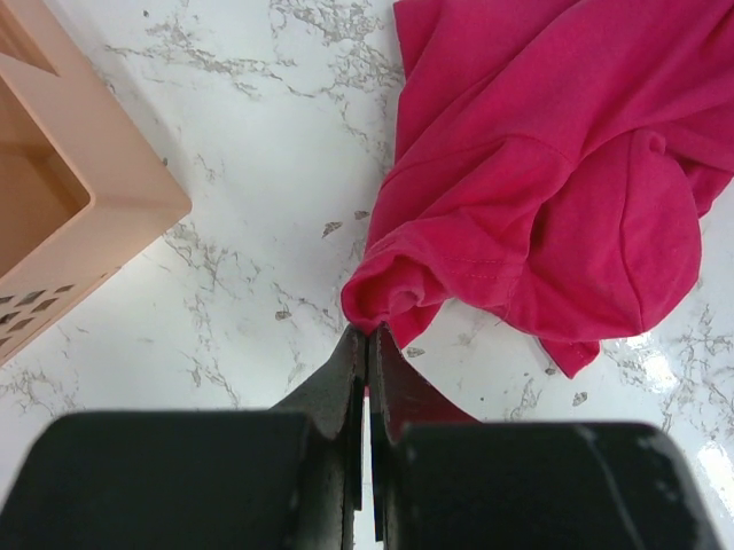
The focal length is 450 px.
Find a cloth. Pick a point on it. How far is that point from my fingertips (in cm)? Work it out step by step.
Where the fingertips would meet: at (368, 333), depth: about 14.9 cm
Cloth: at (564, 143), depth: about 20.1 cm
Forward = object depth - fingertip depth = 20.1 - 14.9 = 5.2 cm
Right of the fingertips: about 8.8 cm
Down from the fingertips: about -7.8 cm
Distance = sqrt(forward^2 + right^2 + down^2) = sqrt(5.2^2 + 8.8^2 + (-7.8)^2) = 12.9 cm
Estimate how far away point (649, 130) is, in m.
0.212
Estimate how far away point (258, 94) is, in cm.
26.8
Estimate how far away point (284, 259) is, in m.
0.278
